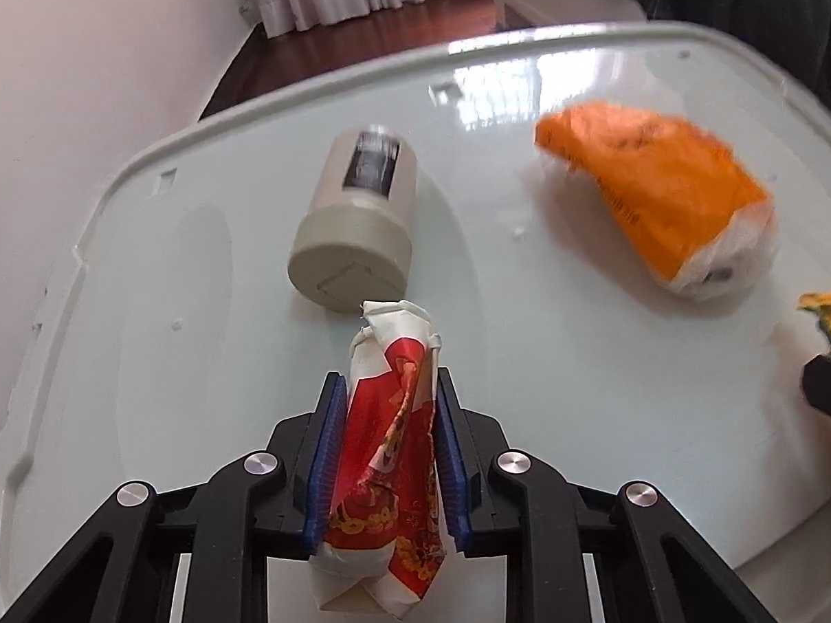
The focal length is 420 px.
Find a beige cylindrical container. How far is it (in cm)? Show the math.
Location: (356, 229)
Edge pixels: (307, 211), (411, 228)
Span in the image = √((411 − 307)² + (228 − 211)²) = 105 px
Real span ≈ 4.2 cm
Depth = focal length × real span ÷ span in the image = 420 × 4.2 ÷ 105 = 16.8 cm
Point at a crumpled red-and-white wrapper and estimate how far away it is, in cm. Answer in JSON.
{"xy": [387, 449], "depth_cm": 8.4}
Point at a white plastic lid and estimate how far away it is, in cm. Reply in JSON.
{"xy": [181, 318], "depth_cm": 20.1}
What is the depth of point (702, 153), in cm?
13.2
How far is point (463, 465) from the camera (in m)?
0.075
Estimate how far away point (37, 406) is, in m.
0.181
